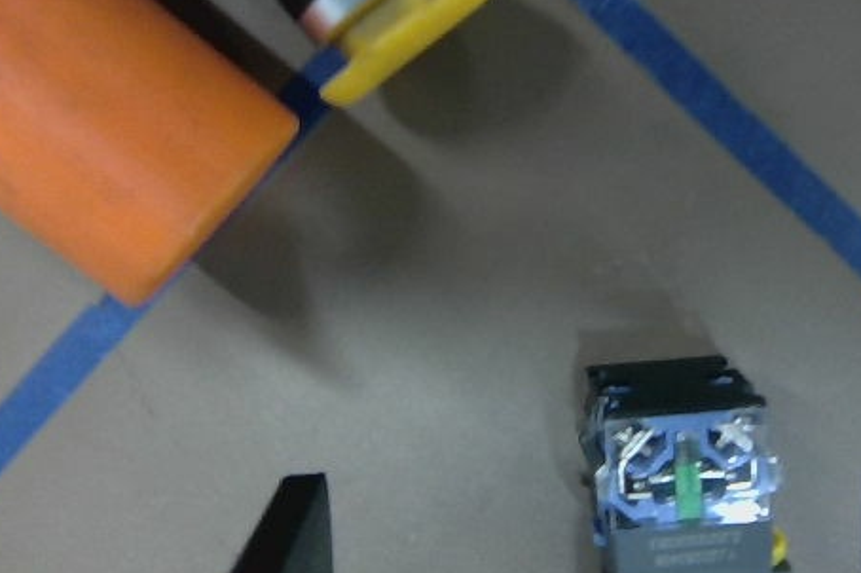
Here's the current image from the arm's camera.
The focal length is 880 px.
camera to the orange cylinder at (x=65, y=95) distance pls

Maybe 0.140 meters.

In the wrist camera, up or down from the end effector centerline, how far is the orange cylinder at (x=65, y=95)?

0.072 meters up in the wrist view.

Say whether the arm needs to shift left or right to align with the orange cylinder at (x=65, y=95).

left

